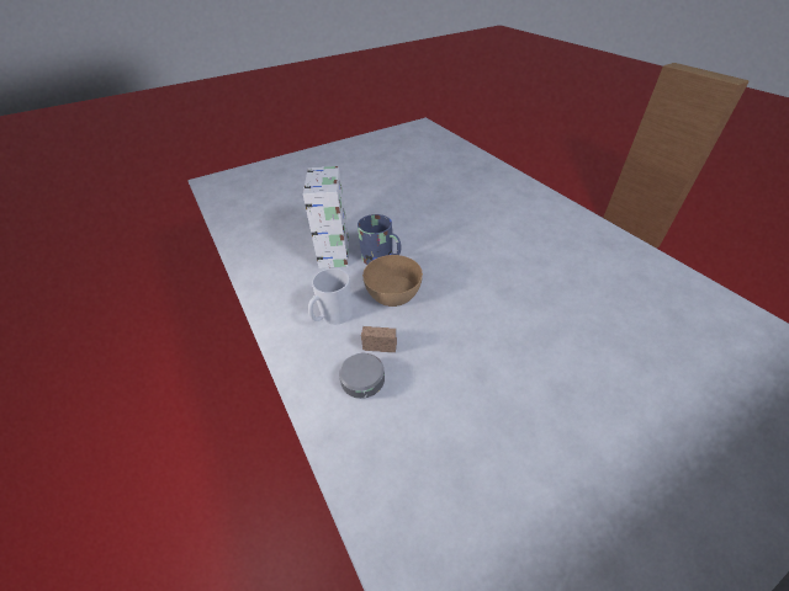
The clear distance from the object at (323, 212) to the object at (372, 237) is 3.4 cm.
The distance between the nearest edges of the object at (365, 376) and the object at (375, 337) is 2.8 cm.
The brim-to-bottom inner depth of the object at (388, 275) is 5.1 cm.
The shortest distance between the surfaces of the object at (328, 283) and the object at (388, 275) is 3.8 cm.
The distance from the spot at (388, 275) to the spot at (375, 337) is 23.2 cm.
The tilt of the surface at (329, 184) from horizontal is 0 deg.
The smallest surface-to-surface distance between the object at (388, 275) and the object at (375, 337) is 8.7 cm.
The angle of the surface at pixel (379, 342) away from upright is 1 deg.
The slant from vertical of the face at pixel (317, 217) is 0 deg.
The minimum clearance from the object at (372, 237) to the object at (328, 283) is 13.4 cm.
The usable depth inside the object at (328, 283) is 9.6 cm.
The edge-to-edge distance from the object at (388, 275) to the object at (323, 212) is 8.2 cm.
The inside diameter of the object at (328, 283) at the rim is 7.2 cm.
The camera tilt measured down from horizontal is 44 deg.
